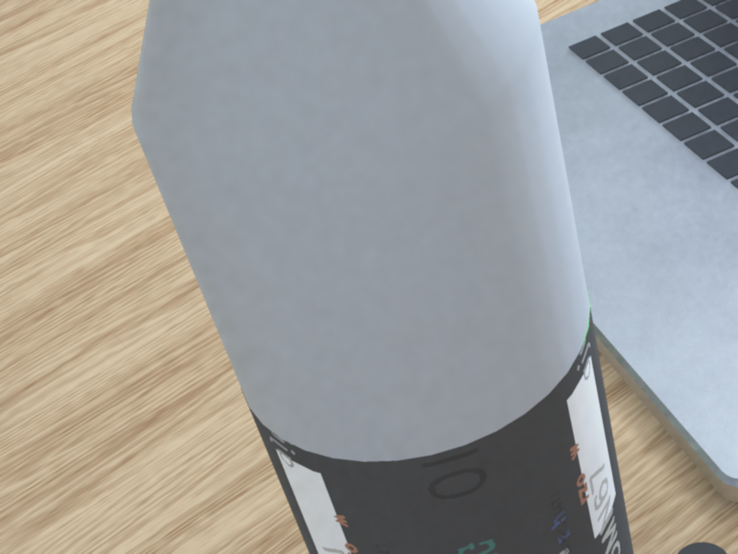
Prompt: What's the distance from my viewpoint to the spot at pixel 314,498, in centimetres?
Response: ~31.2 cm.

Prompt: Which is at a greater distance from the camera, the spot at pixel 540,76 or the spot at pixel 141,209?
Response: The spot at pixel 141,209.

Prompt: For this image, is the spot at pixel 349,366 less than 10 cm away from the camera?
Response: No.

Prompt: Pick the farther one: the spot at pixel 722,86 or the spot at pixel 637,514.
Response: The spot at pixel 722,86.

Prompt: Report the depth value at the spot at pixel 668,25. Give it in centimetres.
Response: ~68.1 cm.

Prompt: how far is the spot at pixel 540,76 from the spot at pixel 668,25 in real life
Give it in centimetres.
Response: ~44.3 cm.

